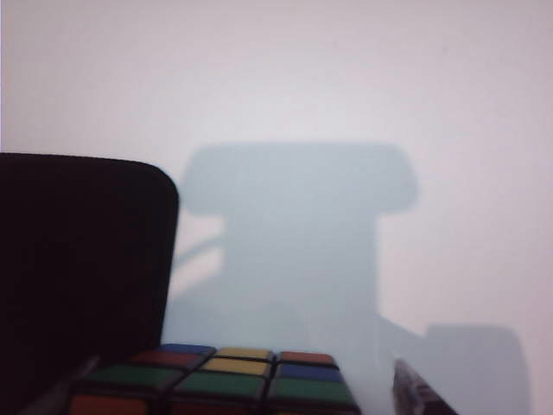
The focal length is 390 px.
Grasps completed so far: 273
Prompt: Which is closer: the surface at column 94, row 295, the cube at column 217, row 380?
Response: cube at column 217, row 380

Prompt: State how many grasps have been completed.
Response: 273 grasps

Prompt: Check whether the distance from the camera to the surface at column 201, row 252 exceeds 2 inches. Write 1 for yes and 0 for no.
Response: 1

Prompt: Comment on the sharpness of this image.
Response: The image is rather soft, with blurry patches near the bottom edge.

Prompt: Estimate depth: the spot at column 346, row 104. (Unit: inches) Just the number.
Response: 5.9

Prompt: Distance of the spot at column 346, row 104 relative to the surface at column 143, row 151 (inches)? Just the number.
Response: 3.1

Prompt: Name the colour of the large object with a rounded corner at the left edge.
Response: It is black.

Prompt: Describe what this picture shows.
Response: A colourful puzzle cube sits at the bottom of the view beside a large dark shape with a rounded corner, with blocky shadows on a pale surface behind them.

